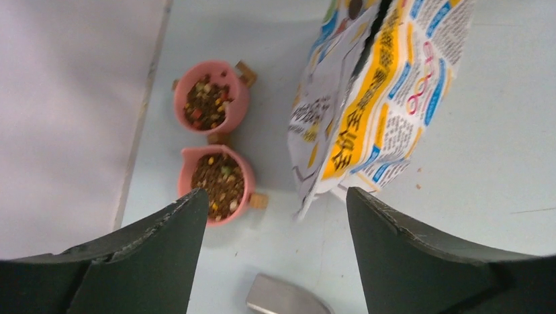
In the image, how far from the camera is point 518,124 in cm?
38.1

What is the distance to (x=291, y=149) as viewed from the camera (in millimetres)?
268

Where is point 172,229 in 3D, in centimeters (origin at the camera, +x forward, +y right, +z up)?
(10.2, -3.7, -2.5)

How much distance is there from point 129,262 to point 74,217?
55.3cm

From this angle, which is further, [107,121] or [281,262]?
[107,121]

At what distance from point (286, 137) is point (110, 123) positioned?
34.3 cm

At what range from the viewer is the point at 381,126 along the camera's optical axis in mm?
246

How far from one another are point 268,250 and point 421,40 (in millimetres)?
362

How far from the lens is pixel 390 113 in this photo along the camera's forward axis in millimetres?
253

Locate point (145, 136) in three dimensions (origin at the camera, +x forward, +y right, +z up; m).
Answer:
(0.589, -0.270, 0.042)

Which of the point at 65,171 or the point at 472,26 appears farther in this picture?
the point at 65,171

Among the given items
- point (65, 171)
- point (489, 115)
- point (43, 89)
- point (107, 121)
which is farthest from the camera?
point (107, 121)

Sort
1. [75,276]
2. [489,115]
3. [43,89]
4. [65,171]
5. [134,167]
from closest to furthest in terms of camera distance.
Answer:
[75,276]
[489,115]
[43,89]
[65,171]
[134,167]

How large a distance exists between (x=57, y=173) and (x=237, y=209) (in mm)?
309

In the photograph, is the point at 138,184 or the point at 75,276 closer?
the point at 75,276

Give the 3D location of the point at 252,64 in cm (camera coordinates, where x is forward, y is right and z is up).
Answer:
(52.7, -4.7, 16.8)

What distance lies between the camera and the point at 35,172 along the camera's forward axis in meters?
0.45

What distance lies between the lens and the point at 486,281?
50 millimetres

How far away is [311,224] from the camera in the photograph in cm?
45.2

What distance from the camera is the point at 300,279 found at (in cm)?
44.6

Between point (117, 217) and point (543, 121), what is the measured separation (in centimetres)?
72.5

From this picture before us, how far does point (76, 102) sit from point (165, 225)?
507mm

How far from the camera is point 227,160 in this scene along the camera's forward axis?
0.47 metres
